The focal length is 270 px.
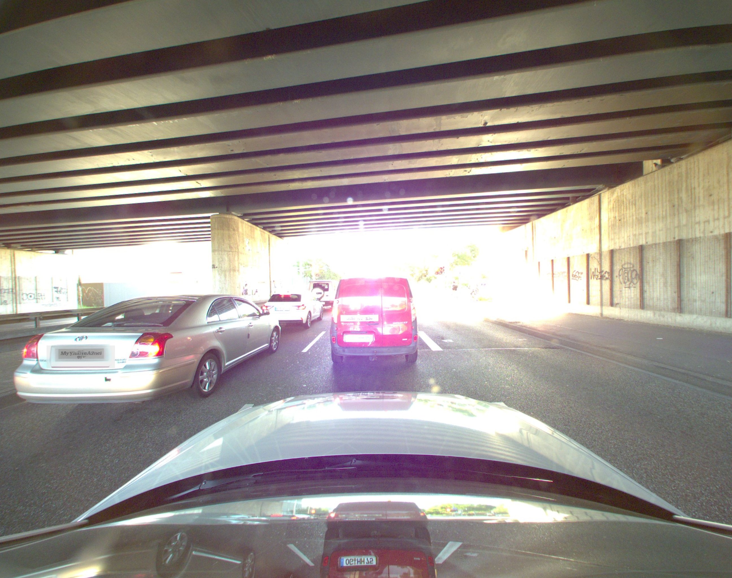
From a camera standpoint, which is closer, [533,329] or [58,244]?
[533,329]

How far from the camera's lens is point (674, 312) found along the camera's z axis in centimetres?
776

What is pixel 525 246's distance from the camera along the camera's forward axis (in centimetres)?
1531

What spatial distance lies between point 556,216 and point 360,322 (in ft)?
39.9

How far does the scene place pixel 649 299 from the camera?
8.46 m

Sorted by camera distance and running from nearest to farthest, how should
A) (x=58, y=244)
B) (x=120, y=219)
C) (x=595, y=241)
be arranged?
(x=595, y=241), (x=120, y=219), (x=58, y=244)

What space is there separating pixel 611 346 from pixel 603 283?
5.71m

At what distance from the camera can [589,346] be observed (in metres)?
6.21

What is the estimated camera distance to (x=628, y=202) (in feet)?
29.8

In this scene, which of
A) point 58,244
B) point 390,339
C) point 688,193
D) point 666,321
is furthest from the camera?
point 58,244

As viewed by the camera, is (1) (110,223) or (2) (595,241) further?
(1) (110,223)

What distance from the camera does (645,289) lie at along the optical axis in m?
8.56

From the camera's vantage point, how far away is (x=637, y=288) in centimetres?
883

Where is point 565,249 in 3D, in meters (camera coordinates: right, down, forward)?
(8.59, -1.67, 12.09)

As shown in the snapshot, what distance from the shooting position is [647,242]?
8.46 meters

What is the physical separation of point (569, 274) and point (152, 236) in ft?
80.1

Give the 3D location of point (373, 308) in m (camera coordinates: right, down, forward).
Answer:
(0.05, 0.39, 5.18)

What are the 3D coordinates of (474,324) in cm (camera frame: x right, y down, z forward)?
(399, 143, 1060)

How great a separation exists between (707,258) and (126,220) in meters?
22.5

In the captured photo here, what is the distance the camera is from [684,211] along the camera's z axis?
7398 millimetres

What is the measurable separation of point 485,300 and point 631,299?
11458 mm

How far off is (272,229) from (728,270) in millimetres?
18457

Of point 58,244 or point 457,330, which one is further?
point 58,244
